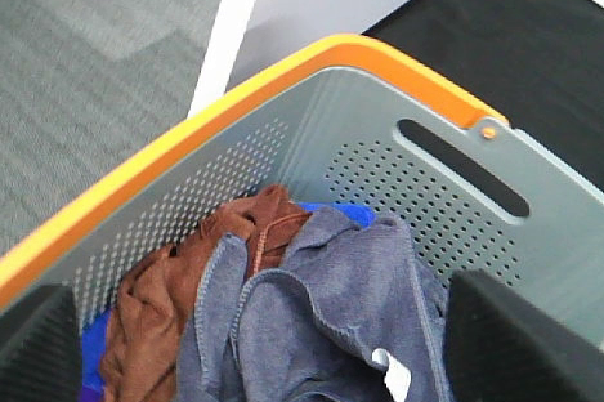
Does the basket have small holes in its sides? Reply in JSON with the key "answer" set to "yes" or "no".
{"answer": "yes"}
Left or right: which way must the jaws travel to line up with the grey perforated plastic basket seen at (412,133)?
Right
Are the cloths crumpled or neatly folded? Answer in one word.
Crumpled
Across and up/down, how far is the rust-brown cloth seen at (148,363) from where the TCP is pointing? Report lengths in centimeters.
Left 6.1 cm, down 18.2 cm
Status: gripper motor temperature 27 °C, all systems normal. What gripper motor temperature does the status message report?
The gripper motor temperature is 27 °C.
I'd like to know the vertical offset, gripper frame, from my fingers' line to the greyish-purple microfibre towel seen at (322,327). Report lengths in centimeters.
Down 15.7 cm
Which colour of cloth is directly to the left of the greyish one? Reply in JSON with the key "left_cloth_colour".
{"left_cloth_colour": "brown"}
